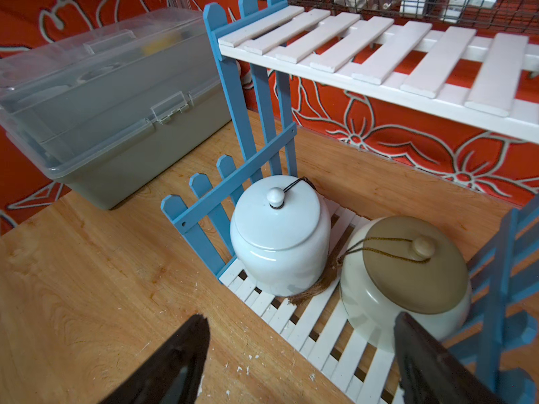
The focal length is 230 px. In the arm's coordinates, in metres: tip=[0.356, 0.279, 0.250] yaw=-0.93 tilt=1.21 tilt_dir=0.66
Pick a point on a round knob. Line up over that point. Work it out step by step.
Round knob: pixel (424, 248)
Going straight down, the gripper lands at: (309, 387)
Error right in the image ~ 0.110 m
Error up in the image ~ 0.082 m
Image right, in the arm's axes = (cos(yaw), sin(yaw)) = (cos(-0.93), sin(-0.93)) = (0.598, -0.802)
Image up, in the arm's axes = (-sin(yaw), cos(yaw)) = (0.802, 0.598)
Move = error right * image right + error up * image up = 0.110 * (0.598, -0.802) + 0.082 * (0.802, 0.598) = (0.132, -0.039) m
Target = tip + move = (0.356, 0.279) + (0.132, -0.039) = (0.488, 0.240) m
Distance to move = sqrt(0.132**2 + (-0.039)**2) = 0.138 m
Lined up before moving (within 0.02 m)? 0.138 >= 0.02, so no
